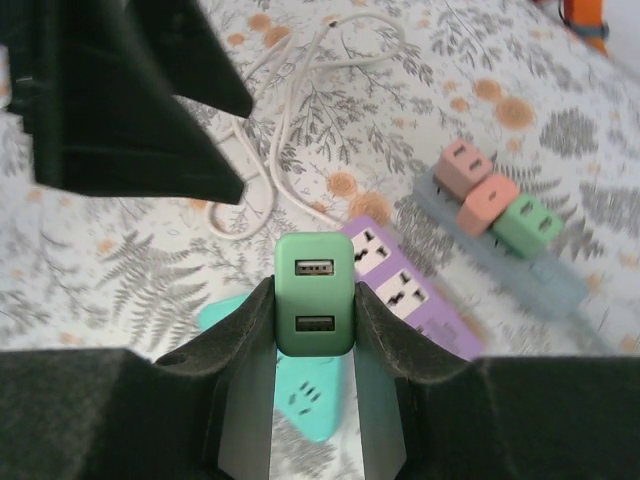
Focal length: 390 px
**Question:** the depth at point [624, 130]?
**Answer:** about 0.406 m

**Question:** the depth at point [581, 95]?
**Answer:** about 0.426 m

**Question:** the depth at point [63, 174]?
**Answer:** about 0.157 m

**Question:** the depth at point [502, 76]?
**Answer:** about 0.443 m

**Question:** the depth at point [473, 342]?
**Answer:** about 0.319 m

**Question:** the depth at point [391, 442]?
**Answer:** about 0.064 m

